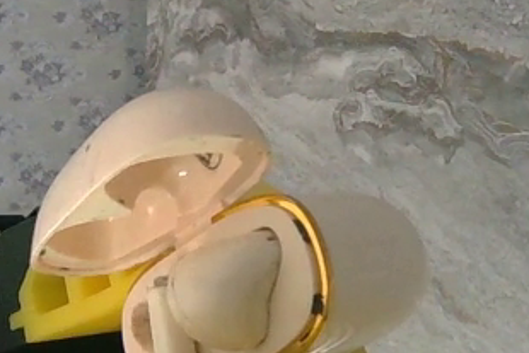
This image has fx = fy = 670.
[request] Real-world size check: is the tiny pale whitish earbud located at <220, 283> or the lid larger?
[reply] The lid.
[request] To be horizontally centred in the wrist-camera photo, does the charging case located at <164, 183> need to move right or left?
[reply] Right.
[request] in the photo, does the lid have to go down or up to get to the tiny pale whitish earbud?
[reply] Down.
